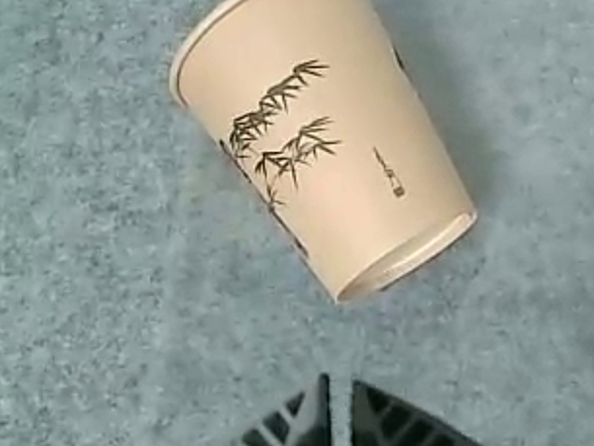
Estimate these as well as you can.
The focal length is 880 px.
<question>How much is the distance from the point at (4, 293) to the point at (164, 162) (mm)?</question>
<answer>76 millimetres.</answer>
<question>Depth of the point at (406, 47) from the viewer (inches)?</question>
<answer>12.8 inches.</answer>
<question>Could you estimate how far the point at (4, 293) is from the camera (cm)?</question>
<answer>34.2 centimetres.</answer>
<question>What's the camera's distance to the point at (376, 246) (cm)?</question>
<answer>25.1 centimetres.</answer>
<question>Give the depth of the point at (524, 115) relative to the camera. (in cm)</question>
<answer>30.5 centimetres.</answer>
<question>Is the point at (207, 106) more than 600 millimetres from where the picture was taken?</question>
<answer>Nope.</answer>
